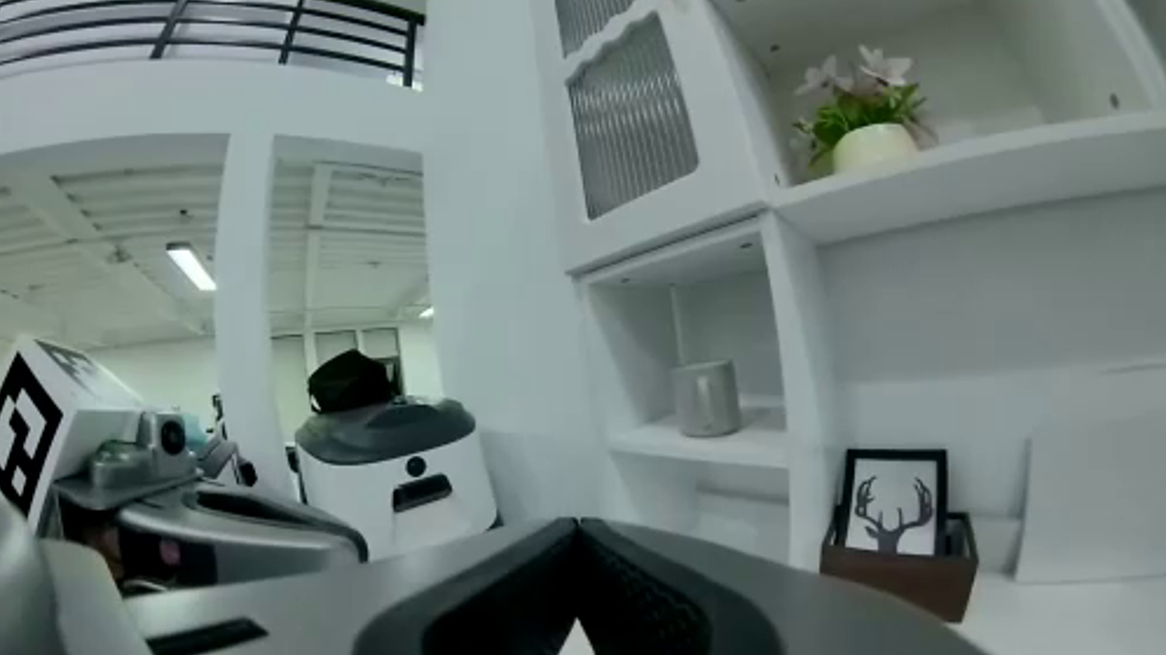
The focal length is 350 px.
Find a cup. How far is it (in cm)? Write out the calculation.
Location: (708, 398)
Edge pixels: (676, 403), (739, 396)
Size in the image = √((739 - 676)² + (403 - 396)²) = 63 px
Real size ≈ 8.1 cm
Distance = focal length × real size / size in the image = 350 × 8.1 / 63 = 45.0 cm
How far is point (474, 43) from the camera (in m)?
1.216
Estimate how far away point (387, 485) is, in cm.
78.7
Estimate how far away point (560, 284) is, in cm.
91.8
